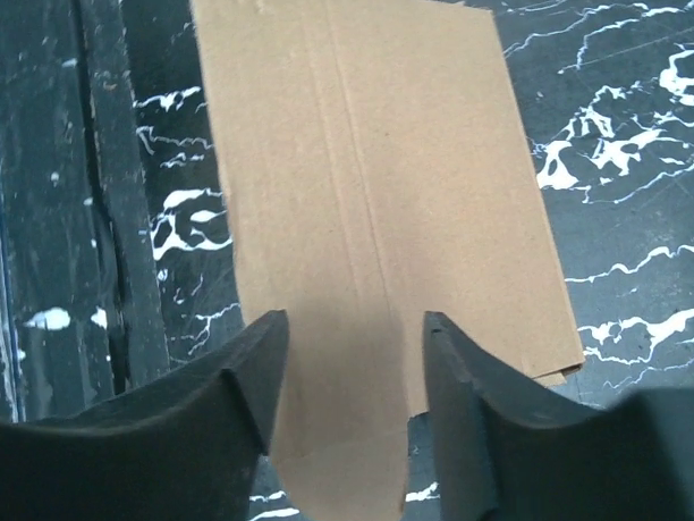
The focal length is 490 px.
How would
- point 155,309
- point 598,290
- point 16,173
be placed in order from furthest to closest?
point 16,173
point 155,309
point 598,290

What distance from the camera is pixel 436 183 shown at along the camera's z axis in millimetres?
205

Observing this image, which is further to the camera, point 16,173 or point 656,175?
point 16,173

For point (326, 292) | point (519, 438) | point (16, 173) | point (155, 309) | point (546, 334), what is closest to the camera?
point (519, 438)

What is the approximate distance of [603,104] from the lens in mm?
266

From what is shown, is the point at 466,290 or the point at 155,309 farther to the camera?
the point at 155,309

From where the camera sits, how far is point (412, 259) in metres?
0.195

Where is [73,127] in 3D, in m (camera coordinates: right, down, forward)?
(-0.177, -0.086, 0.329)

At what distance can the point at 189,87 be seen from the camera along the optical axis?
31.3 cm

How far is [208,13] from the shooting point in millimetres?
193

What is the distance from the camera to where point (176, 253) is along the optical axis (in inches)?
11.91

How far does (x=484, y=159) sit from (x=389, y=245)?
6.2 centimetres

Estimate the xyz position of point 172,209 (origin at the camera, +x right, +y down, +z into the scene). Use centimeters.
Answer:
(-10.5, -3.1, 30.6)

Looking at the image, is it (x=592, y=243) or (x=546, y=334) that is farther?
(x=592, y=243)

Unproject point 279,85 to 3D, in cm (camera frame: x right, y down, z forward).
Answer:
(-2.6, -6.8, 19.4)

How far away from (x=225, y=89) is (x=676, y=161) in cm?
23.5

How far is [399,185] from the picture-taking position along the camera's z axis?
0.654ft

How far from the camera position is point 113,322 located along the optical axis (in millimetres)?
309

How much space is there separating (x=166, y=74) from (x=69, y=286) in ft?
0.480

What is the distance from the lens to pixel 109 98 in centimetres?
32.6

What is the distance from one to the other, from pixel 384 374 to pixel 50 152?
277mm

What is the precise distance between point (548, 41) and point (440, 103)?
0.370ft

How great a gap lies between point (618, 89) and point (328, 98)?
0.577ft
